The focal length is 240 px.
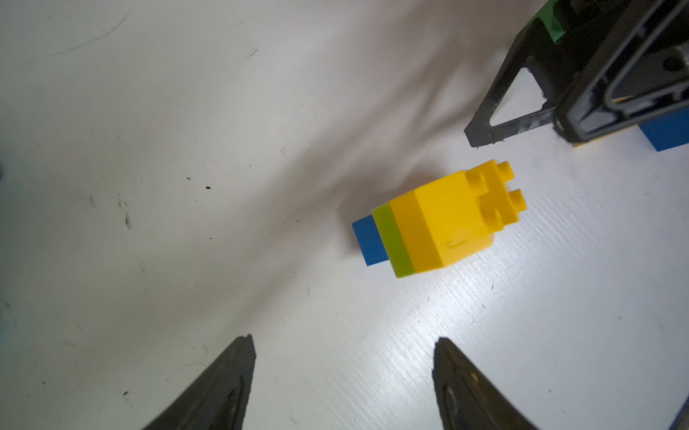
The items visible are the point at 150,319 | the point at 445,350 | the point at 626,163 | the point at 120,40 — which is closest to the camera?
the point at 445,350

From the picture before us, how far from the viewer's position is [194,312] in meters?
0.18

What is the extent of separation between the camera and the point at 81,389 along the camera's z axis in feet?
0.55

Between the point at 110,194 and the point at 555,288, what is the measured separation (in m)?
0.37

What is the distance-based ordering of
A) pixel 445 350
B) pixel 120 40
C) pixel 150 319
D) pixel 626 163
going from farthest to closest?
1. pixel 626 163
2. pixel 120 40
3. pixel 150 319
4. pixel 445 350

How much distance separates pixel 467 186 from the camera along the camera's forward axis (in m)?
0.14

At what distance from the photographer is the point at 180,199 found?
18.8 cm

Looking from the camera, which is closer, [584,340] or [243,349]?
[243,349]

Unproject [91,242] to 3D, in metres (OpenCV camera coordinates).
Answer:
(-0.188, 0.020, 0.178)

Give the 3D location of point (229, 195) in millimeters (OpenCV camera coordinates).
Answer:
(-91, -14, 191)

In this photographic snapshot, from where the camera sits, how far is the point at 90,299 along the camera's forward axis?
0.17 metres

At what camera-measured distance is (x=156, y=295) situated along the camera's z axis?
17.8 cm

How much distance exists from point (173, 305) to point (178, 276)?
2.0 cm

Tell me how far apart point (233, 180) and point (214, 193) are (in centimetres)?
1.7

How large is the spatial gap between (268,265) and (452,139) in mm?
188

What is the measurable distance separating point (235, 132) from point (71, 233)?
0.14 meters

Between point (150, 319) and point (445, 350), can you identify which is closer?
point (445, 350)

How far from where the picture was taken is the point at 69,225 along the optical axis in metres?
0.18

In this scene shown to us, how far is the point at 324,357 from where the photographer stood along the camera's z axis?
185 mm

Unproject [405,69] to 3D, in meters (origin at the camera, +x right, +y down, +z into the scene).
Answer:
(0.056, -0.125, 0.220)

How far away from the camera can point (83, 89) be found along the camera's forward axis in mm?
190

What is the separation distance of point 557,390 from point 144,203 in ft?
1.19

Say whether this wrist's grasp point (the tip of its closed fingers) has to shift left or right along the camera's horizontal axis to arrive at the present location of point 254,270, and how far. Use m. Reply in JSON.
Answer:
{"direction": "left", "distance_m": 0.070}

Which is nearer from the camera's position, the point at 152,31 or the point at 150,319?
the point at 150,319

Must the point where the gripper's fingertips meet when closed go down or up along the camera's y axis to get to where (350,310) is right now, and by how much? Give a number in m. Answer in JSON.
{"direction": "down", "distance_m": 0.021}

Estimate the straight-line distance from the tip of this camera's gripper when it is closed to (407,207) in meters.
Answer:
0.07

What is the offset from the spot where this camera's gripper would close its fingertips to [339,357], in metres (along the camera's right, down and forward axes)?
(-0.003, 0.054, 0.091)
